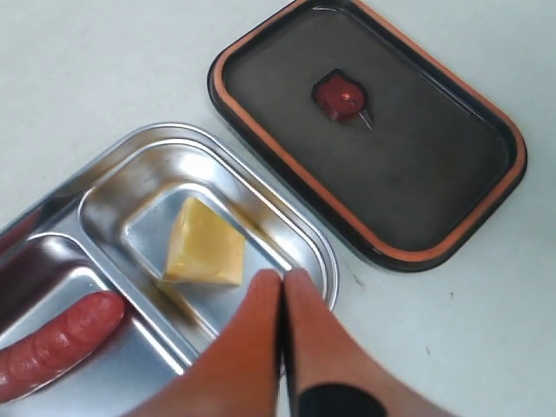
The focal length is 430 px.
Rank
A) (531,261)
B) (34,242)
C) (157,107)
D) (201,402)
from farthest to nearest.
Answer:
(157,107) > (531,261) > (34,242) > (201,402)

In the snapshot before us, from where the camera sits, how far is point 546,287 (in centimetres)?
27.8

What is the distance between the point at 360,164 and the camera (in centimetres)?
30.7

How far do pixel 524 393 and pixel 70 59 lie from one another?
1.267 feet

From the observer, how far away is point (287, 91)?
12.96 inches

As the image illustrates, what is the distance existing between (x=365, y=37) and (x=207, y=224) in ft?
0.703

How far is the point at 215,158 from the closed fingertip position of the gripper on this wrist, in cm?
14.7

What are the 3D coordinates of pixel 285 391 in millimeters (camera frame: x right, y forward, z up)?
(2, 106, -50)

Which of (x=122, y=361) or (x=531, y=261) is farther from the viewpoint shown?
(x=531, y=261)

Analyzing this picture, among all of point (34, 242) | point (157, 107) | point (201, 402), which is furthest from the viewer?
point (157, 107)

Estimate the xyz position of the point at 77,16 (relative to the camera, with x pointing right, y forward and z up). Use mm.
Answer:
(-162, 353, 141)

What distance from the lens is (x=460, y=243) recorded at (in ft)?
0.908

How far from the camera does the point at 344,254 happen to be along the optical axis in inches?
11.09

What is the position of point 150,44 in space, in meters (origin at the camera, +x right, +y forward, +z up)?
(-0.101, 0.344, 0.115)

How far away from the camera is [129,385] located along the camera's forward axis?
0.249 metres

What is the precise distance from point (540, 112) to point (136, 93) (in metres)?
0.308

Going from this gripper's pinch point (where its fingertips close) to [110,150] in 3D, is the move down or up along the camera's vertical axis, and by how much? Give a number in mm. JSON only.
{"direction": "up", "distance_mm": 53}

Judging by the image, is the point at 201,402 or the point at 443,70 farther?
the point at 443,70

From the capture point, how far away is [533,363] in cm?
26.0

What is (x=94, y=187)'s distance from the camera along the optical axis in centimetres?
24.3

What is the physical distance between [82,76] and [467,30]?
31.2cm

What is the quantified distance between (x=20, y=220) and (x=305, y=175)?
16.7cm

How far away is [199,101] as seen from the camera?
1.069 feet

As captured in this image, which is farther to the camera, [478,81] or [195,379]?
[478,81]

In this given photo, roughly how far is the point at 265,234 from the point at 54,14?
0.256 meters

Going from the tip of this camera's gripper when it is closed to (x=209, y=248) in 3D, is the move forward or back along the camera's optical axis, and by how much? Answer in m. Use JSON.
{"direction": "forward", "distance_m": 0.117}

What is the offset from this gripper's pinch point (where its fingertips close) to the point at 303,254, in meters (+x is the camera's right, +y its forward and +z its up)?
(0.014, 0.132, -0.006)
